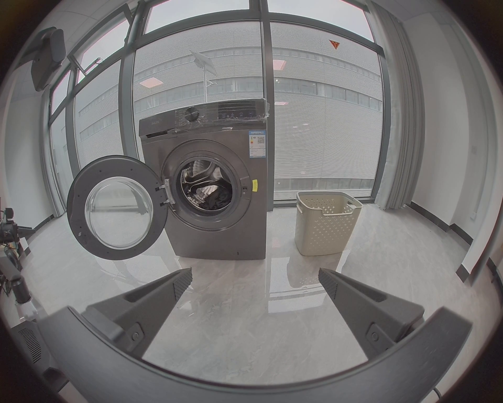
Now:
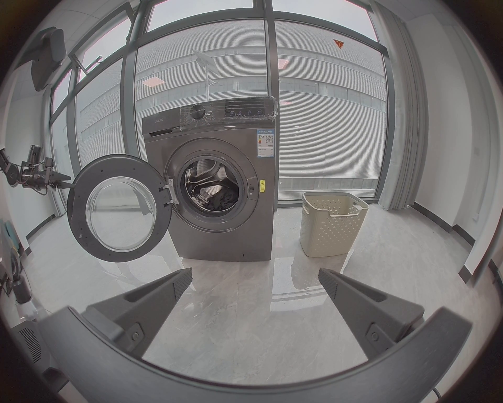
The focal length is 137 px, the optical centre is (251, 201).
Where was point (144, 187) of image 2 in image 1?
[141, 188]
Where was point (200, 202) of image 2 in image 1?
[196, 202]
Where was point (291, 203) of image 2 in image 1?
[287, 203]
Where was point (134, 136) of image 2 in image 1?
[132, 137]
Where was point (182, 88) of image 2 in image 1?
[179, 90]
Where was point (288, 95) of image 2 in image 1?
[286, 96]
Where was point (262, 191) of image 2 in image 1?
[254, 191]
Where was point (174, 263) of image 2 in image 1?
[172, 262]
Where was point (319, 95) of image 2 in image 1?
[317, 95]
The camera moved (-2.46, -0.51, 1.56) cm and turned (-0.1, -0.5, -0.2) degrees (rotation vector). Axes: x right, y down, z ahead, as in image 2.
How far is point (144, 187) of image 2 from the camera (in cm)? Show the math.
In image 1: (141, 188)
Lens distortion: too large to triangulate
Estimated depth ≈ 46.8 cm
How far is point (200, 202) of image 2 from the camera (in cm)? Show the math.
In image 1: (196, 202)
Lens distortion: small
Without the rotation = (196, 202) rotated by (0.1, 0.5, 0.2) degrees = (197, 202)
Shift in x = 197 - 200 = -3 px, too small to triangulate
Estimated depth ≈ 69.4 cm
